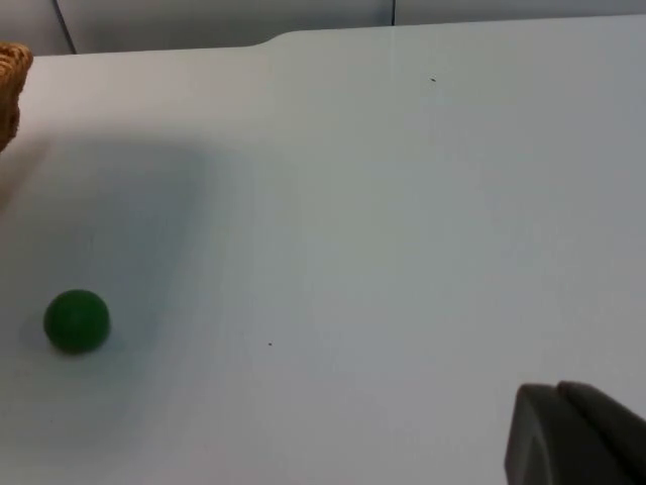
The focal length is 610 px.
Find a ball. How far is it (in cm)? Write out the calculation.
Location: (77, 319)
Edge pixels: (76, 289), (76, 355)
Size in pixels = 355 - 289 = 66 px
Real size: about 4.8 cm
Depth = focal length * real size / size in pixels = 610 * 4.8 / 66 = 44.4 cm
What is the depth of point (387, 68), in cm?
68.6
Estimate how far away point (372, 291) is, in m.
0.49
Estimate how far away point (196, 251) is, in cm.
52.0
